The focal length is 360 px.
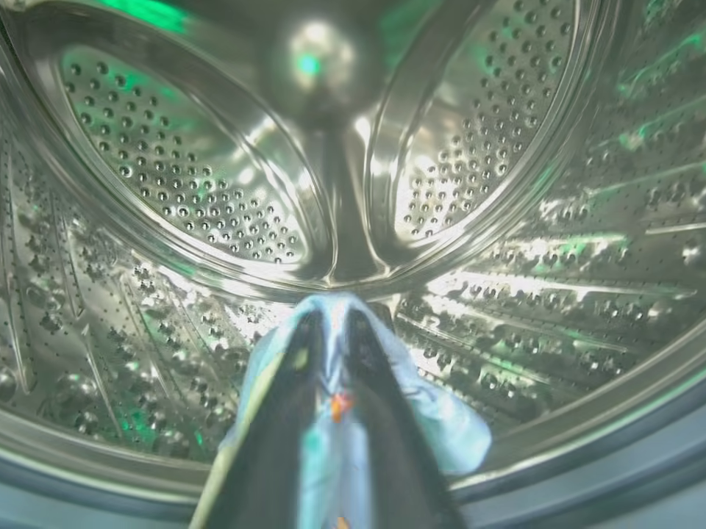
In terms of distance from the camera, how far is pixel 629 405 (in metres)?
0.151

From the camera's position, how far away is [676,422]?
13.6cm

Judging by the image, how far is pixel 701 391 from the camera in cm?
13.3

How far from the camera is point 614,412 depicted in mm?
155

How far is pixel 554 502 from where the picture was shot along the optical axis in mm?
152

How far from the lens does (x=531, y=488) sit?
159 millimetres

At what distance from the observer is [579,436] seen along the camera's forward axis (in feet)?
0.524

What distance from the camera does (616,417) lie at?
0.153 metres
